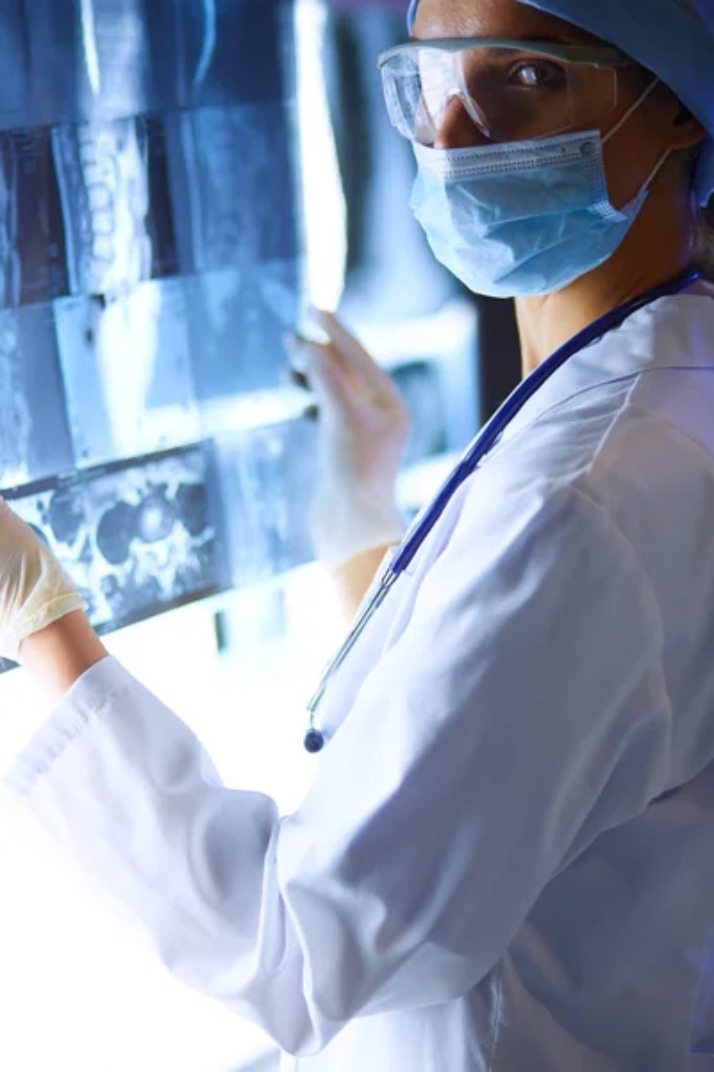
Say how far the blue stethoscope at pixel (473, 465) is from the white latex glove at pixel (354, 445). Round it.
Answer:
0.4 metres.
What is the depth value of the clear safety goggles? Round it.
Answer:
1.2 metres.
So how far away from us is point (363, 251) in this picture? Round it.
Answer:
1.6 metres.
Would you say the white latex glove at pixel (354, 445) sits under 1 metre away from the camera?
Answer:
Nope.
Quick check: how far is point (61, 111) from the blue surgical mask at pixel (523, 211)? Round it.
Answer:
0.3 metres.
In three-dimensional space, how far apart are point (363, 251) and the clear safety goggles at pixel (500, 86)? Round it.
Answer:
0.4 metres.
